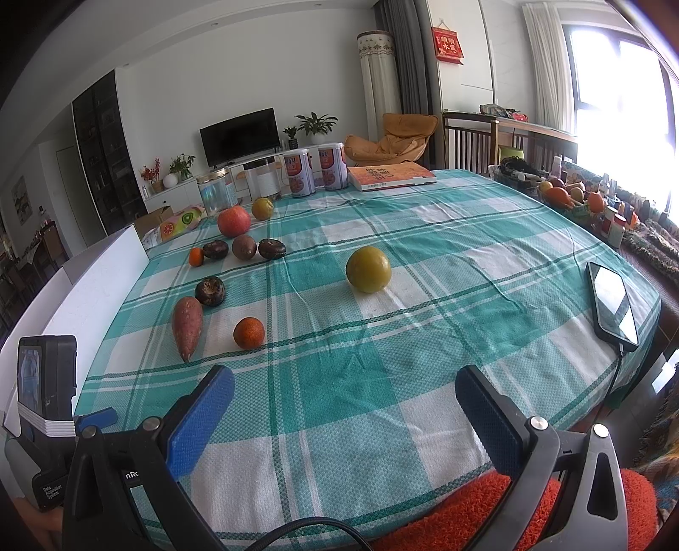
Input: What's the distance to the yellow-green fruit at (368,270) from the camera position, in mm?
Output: 272 mm.
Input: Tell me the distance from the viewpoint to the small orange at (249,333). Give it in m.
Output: 0.233 m.
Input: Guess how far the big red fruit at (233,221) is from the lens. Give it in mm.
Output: 455 mm.
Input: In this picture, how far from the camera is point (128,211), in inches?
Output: 90.7 in.
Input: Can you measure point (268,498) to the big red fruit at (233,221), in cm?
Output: 45.4 cm.
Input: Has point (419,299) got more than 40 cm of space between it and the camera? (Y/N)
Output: N.
